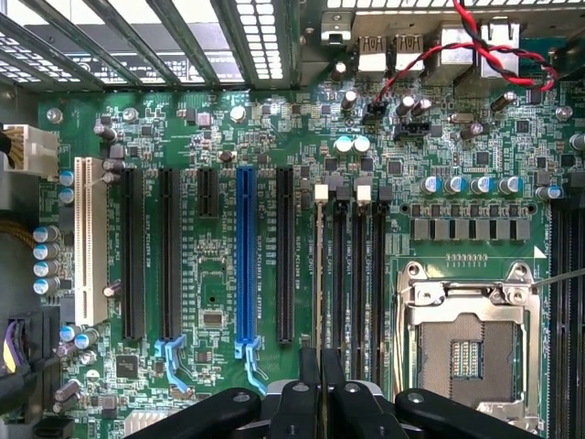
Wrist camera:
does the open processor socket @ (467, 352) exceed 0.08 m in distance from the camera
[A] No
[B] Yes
B
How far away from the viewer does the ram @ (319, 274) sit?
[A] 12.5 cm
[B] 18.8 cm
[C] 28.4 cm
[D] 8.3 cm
B
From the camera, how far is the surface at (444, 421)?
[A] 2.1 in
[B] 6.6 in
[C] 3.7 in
C
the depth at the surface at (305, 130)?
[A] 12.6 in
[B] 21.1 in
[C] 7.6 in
C
